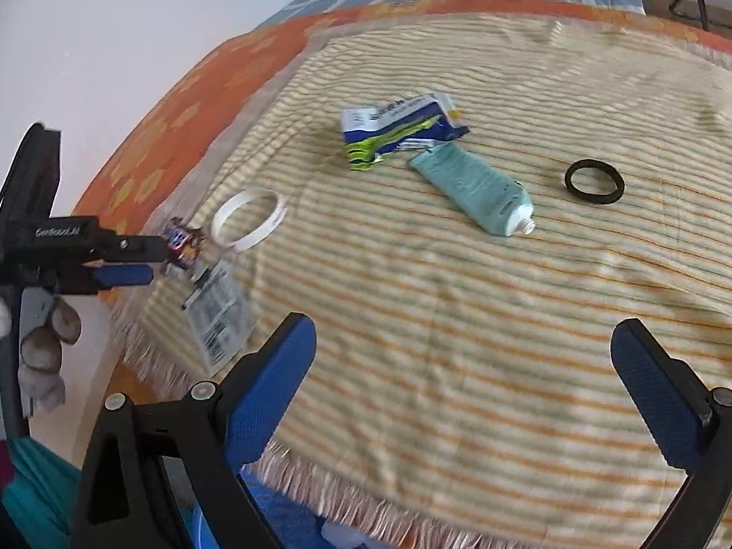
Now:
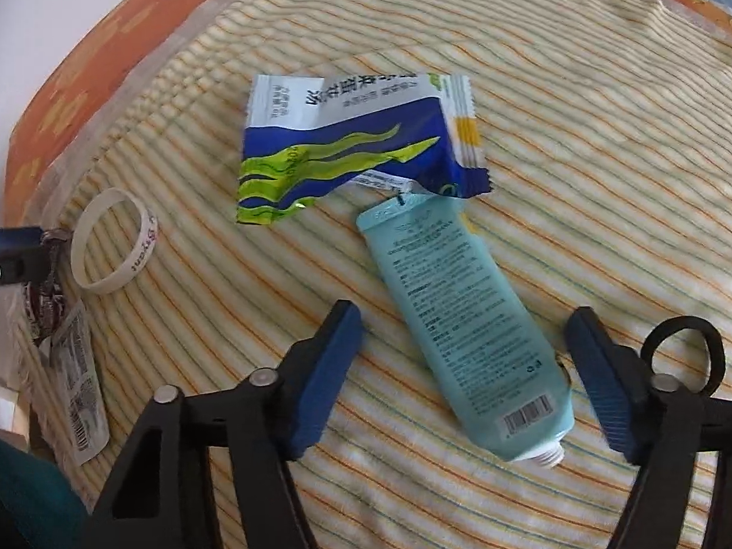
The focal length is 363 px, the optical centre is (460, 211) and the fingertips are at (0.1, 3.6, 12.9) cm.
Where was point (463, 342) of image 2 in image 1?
[473, 187]
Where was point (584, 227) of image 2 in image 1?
[522, 140]
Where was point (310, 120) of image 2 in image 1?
[376, 125]
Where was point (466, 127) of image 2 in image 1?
[453, 114]
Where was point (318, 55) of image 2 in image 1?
[364, 104]
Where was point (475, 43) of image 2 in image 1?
[449, 79]
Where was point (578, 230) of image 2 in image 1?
[519, 142]
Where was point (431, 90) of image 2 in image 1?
[432, 99]
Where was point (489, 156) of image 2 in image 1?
[467, 125]
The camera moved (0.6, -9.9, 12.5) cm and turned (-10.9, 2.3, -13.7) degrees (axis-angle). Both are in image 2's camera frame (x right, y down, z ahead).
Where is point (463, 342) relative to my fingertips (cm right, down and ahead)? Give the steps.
Same point in image 1: (473, 187)
Lens distortion: small
Without the rotation = (473, 187) rotated by (10.9, -2.3, 13.7) degrees = (473, 119)
Disparity in y = 119 − 342 = -223 px
Pixels from centre = 119 − 211 = -92 px
Depth = (focal length × move down − pixels from centre × move ahead) ÷ disparity = (363 × (-9.9) − (-92) × 12.5) ÷ (-223) = (-3593.7 − (-1150)) ÷ (-223) = -2443.7 ÷ (-223) = 11.0 cm
Right of the camera ≈ 0.1 cm
Down from the camera ≈ 4.1 cm
From the fingertips = (right, down, depth) − fingertips = (0.1, 4.1, 11.0) − (0.1, 3.6, 12.9) = (0.0, 0.5, -1.9) cm
Between the fingers? yes
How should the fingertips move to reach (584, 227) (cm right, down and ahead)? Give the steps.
Same point in image 1: (522, 140)
Lens distortion: small
Without the rotation = (522, 140) rotated by (10.9, -2.3, 13.7) degrees = (534, 82)
Disparity in y = 82 − 227 = -145 px
Pixels from centre = 82 − 211 = -129 px
Depth = (focal length × move down − pixels from centre × move ahead) ÷ disparity = (363 × (-9.9) − (-129) × 12.5) ÷ (-145) = (-3593.7 − (-1612.5)) ÷ (-145) = -1981.2 ÷ (-145) = 13.7 cm
Right of the camera ≈ 4.9 cm
Down from the camera ≈ 0.6 cm
From the fingertips = (right, down, depth) − fingertips = (4.9, 0.6, 13.7) − (0.1, 3.6, 12.9) = (4.8, -3.0, 0.8) cm
Between the fingers? no
